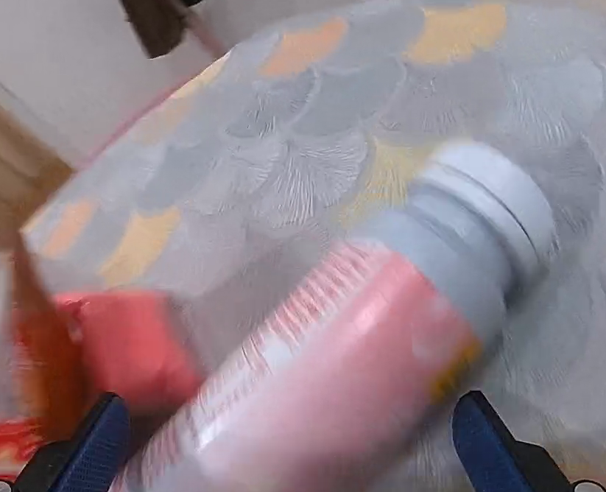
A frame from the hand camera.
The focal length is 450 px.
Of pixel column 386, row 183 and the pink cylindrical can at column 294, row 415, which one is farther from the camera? Pixel column 386, row 183
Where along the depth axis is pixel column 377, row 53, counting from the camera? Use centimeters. About 21.1 centimeters
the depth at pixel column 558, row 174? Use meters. About 0.132 meters
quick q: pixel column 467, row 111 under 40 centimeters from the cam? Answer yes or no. Yes
